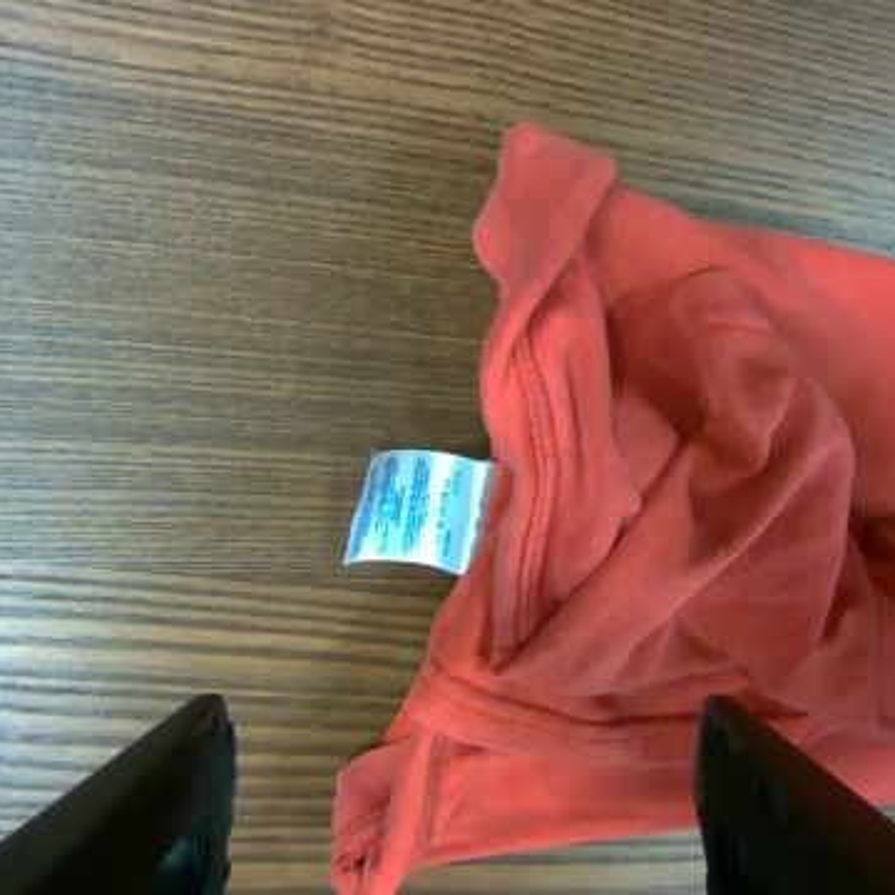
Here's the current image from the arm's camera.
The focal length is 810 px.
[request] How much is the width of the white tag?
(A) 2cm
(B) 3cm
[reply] B
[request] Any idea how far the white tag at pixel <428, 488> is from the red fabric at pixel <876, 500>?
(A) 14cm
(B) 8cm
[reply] A
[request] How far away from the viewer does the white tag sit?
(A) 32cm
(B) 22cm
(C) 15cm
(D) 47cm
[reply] B
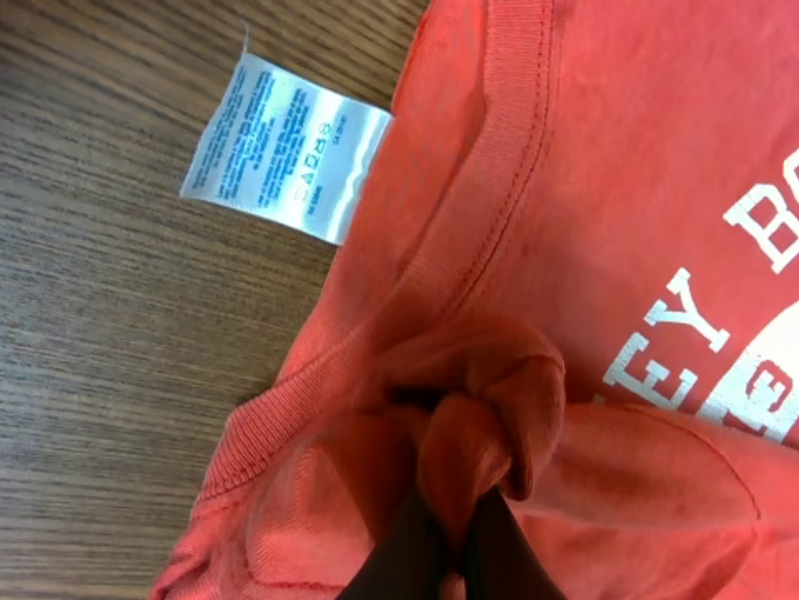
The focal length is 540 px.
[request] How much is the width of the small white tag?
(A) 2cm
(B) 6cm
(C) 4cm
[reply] C
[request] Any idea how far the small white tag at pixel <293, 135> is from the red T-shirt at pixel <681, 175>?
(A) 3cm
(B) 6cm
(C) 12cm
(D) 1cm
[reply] C
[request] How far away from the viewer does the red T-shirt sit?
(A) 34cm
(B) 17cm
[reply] B
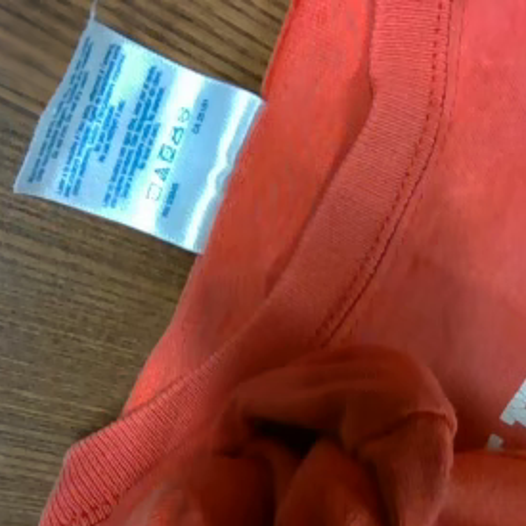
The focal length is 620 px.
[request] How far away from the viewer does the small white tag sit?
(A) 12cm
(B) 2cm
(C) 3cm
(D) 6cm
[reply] A
